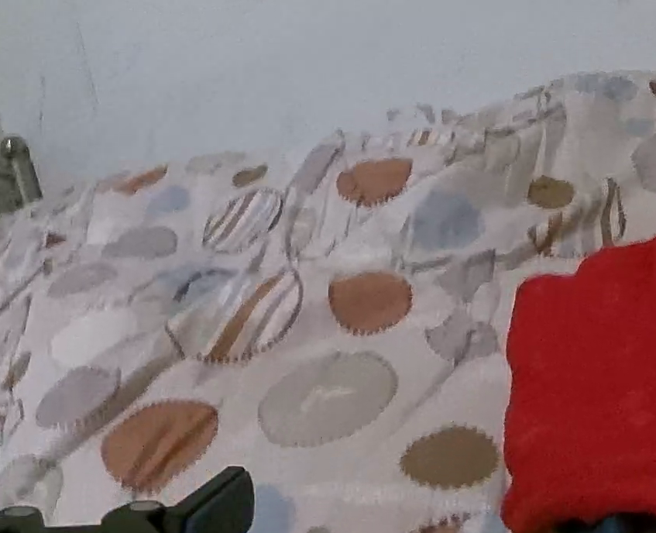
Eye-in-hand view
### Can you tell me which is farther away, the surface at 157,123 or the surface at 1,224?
the surface at 157,123

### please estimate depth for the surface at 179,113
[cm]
144.9 cm

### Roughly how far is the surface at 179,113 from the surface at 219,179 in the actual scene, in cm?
97.5 cm

